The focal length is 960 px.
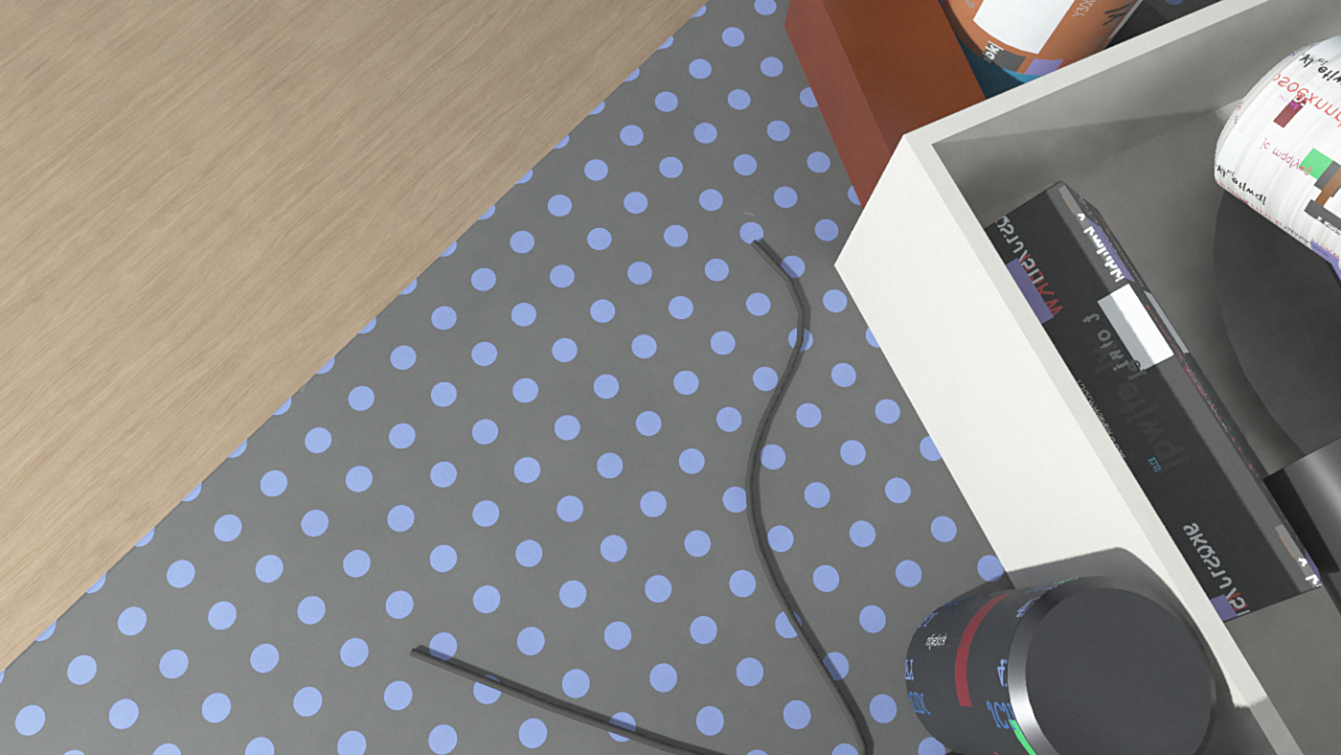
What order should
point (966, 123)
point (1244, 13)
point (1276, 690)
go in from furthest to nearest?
point (1276, 690)
point (1244, 13)
point (966, 123)

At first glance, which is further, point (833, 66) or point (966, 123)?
point (833, 66)

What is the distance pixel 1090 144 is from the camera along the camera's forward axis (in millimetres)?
444

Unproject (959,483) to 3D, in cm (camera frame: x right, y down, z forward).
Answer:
(13.0, 4.8, 43.2)

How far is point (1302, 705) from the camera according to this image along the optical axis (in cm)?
41.2

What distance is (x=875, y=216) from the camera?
0.40m

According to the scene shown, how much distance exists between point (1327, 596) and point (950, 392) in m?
0.20

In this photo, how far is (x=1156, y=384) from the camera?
1.159ft

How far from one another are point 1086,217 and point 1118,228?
0.12m

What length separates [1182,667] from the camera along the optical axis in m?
0.30

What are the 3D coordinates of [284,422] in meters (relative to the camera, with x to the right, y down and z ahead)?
(-0.173, 0.020, 0.429)

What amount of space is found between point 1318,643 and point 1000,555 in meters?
0.14

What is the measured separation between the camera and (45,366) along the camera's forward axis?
1.34 metres

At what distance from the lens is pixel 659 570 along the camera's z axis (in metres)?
0.42

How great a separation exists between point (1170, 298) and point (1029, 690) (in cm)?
25.3

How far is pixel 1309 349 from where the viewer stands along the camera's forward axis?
1.486ft

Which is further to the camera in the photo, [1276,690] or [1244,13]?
[1276,690]
